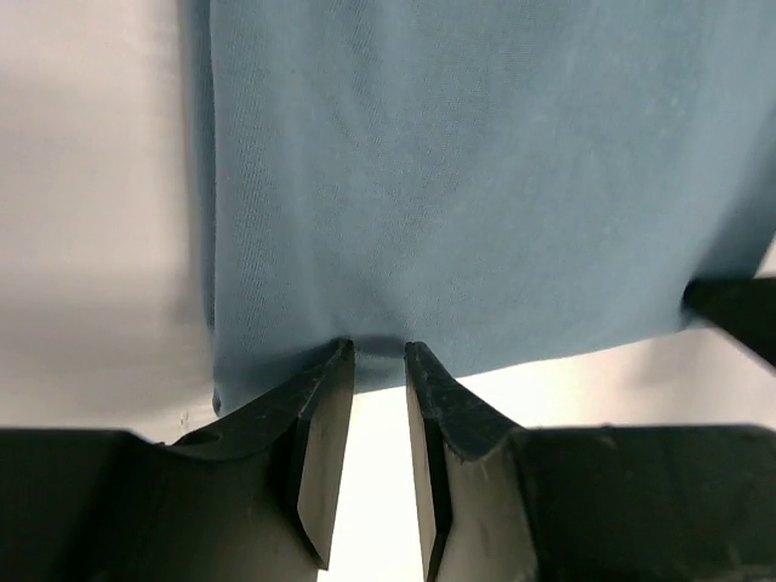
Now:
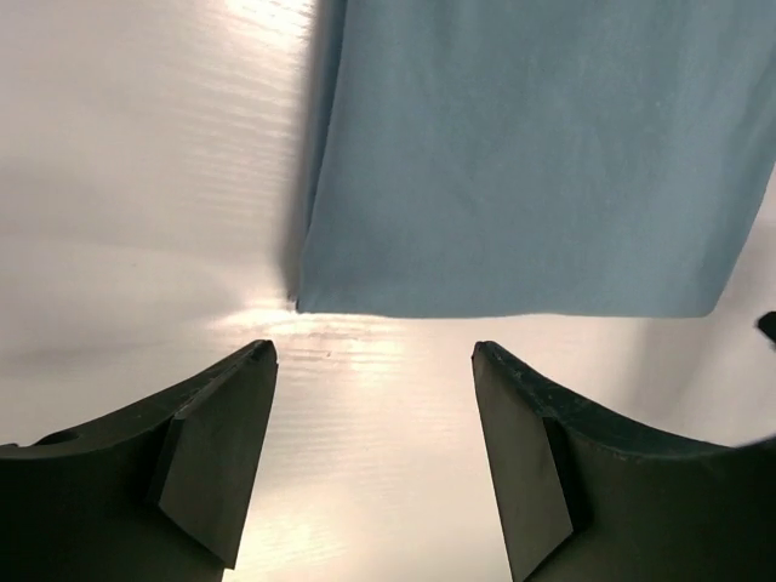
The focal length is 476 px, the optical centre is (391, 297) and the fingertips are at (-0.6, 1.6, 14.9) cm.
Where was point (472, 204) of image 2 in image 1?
[423, 257]
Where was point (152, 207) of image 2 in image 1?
out of view
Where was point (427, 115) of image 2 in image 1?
[350, 159]
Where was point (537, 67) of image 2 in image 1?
[505, 73]
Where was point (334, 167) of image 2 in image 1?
[230, 242]
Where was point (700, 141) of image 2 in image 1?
[725, 139]
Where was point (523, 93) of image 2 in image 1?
[486, 111]
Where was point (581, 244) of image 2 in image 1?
[572, 281]
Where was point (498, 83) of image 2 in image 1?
[450, 102]
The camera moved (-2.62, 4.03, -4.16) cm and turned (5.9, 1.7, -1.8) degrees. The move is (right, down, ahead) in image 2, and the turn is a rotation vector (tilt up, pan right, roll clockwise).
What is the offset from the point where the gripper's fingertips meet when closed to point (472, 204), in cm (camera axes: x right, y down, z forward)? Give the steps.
In image 1: (423, 257)
Lens distortion: small
Without the rotation = (423, 257) rotated by (-5.9, -1.7, 1.8) degrees = (409, 307)
Parallax in y = 307 - 204 = 103 px
Pixels from centre = 307 - 297 = 10 px
Depth = (focal length * move down - pixels from centre * move ahead) / parallax = (476 * 4.03 - 10 * (-4.16)) / 103 = (1918.28 - (-41.6)) / 103 = 1959.88 / 103 = 19.0 cm
Right of the camera = (x - centre x) * depth / focal length = (472 - 391) * 19.0 / 476 = 3.2 cm
Down from the camera = (y - centre y) * depth / focal length = (204 - 297) * 19.0 / 476 = -3.7 cm
Offset = (right, down, depth) - fingertips = (3.2, -3.7, 19.0) - (-0.6, 1.6, 14.9) = (3.8, -5.3, 4.1) cm
If I closed now, would that point be between the fingertips? no
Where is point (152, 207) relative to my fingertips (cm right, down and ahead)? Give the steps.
In image 1: out of view, so can't triangulate
Depth: about 14.0 cm
Right of the camera = (x - centre x) * depth / focal length = (152 - 391) * 14.0 / 476 = -7.0 cm
Down from the camera = (y - centre y) * depth / focal length = (207 - 297) * 14.0 / 476 = -2.6 cm
Offset = (right, down, depth) - fingertips = (-7.0, -2.6, 14.0) - (-0.6, 1.6, 14.9) = (-6.4, -4.2, -0.9) cm
If I closed now, would that point be between the fingertips? no
